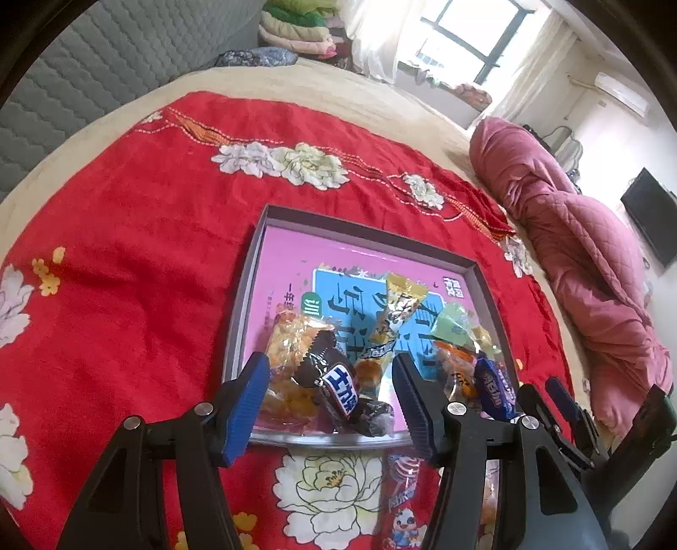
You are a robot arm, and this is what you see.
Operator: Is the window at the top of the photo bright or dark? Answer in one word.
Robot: Bright
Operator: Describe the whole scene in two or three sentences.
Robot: A shallow grey-rimmed tray holding several wrapped snacks sits on a red floral cloth on a bed. Black gripper fingers reach in from the bottom of the view. A pink quilt, folded bedding, a window and a wall-mounted air conditioner are visible around the room.
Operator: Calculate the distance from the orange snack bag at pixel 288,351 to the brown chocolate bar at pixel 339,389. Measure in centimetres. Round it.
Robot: 5 cm
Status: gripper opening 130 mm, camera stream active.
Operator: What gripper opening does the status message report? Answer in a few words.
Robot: 130 mm
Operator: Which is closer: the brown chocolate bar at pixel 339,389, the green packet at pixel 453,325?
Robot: The brown chocolate bar
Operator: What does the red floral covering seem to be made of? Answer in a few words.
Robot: Soft woven fabric
